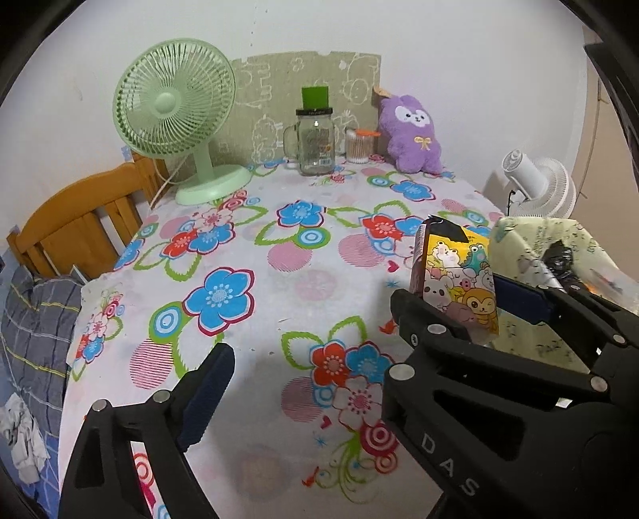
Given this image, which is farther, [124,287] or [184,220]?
[184,220]

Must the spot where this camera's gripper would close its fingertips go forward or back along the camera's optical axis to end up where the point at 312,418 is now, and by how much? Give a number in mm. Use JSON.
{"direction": "forward", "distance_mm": 29}

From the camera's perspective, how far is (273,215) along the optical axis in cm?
35.8

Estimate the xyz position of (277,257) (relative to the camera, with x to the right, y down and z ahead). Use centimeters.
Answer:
(-5.3, -2.5, 28.6)

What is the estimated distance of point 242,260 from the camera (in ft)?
0.941

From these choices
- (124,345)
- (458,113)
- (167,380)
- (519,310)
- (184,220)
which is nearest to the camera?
(519,310)

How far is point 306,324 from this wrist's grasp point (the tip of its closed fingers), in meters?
0.091

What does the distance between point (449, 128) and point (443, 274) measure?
2.211 feet

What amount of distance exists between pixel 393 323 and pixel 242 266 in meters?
0.180

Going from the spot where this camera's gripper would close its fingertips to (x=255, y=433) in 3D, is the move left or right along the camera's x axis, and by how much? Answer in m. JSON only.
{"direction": "left", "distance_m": 0.049}

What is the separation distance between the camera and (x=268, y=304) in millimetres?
237

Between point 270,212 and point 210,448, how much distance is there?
323 millimetres

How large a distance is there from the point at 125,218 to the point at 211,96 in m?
0.477

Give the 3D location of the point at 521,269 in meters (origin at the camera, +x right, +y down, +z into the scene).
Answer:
(0.153, -0.007, 0.142)

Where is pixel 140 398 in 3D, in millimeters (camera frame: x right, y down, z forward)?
(-166, 109, 159)

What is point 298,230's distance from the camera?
326 mm

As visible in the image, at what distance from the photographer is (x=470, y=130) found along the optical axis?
1.780 ft

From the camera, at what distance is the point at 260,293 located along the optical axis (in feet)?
0.814

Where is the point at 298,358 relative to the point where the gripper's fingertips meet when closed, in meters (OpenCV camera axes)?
(-0.019, 0.031, 0.065)

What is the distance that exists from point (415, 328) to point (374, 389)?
0.352 ft

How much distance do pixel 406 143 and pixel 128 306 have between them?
0.572m

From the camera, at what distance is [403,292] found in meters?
0.115

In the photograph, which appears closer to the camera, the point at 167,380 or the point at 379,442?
the point at 379,442

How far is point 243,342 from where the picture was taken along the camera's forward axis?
20.8cm

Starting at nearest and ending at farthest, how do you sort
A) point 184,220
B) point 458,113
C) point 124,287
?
point 124,287
point 184,220
point 458,113

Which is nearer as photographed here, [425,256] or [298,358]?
[425,256]

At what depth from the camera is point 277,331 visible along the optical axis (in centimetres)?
21.5
